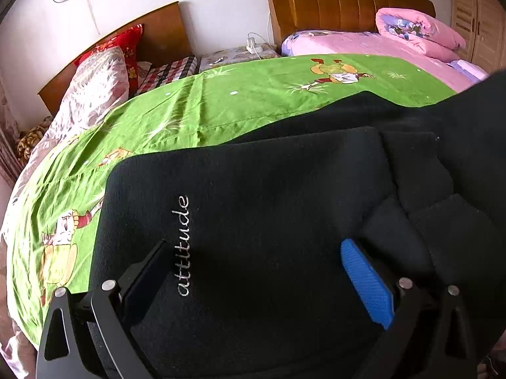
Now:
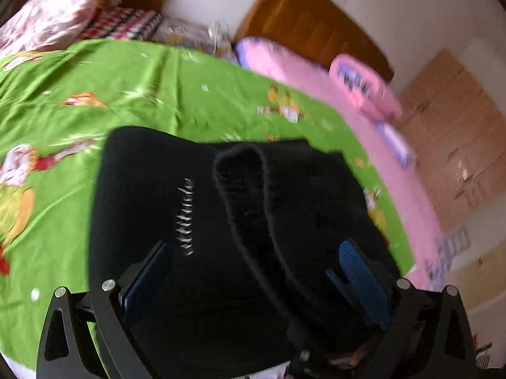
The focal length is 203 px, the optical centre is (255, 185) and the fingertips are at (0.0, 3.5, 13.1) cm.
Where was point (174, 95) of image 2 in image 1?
[198, 113]
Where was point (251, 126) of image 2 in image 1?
[295, 105]
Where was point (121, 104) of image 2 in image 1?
[144, 144]
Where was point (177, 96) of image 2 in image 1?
[200, 113]
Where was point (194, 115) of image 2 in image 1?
[220, 122]
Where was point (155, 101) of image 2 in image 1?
[177, 127]
